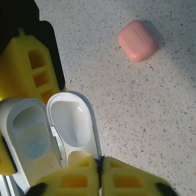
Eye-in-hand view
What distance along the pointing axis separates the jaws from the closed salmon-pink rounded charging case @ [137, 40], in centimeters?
18.3 cm more.
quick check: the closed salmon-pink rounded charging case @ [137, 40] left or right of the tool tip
For the closed salmon-pink rounded charging case @ [137, 40], it's right.
